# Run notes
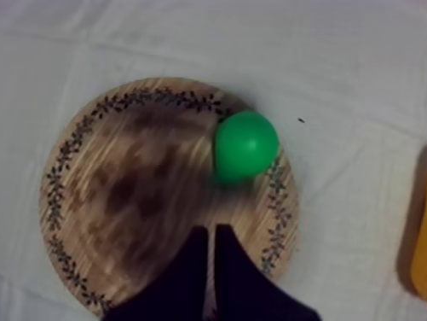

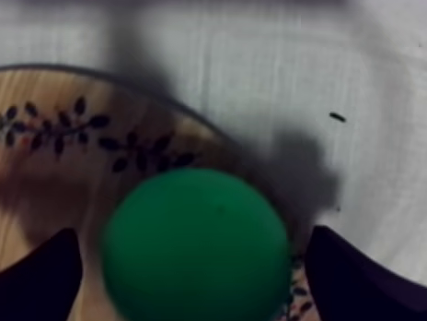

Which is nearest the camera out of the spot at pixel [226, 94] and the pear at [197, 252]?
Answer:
pear at [197, 252]
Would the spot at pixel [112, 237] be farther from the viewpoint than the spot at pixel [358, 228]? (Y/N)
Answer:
N
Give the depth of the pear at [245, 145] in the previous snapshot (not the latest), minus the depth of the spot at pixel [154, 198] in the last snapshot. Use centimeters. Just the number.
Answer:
20.7
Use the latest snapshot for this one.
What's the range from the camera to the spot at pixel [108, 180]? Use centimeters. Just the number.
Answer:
14.6
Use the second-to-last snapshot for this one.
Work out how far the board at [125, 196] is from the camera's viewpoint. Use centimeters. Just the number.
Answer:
37.3
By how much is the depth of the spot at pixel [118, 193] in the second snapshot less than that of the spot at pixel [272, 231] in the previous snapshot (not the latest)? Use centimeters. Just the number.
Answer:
21.2
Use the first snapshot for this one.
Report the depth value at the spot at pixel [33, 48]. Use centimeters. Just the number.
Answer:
38.8
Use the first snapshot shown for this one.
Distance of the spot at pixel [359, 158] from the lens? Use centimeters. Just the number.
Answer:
37.7
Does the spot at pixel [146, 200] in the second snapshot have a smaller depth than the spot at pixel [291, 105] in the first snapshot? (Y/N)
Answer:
Y
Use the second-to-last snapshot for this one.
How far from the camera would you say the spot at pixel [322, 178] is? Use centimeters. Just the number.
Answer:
37.5
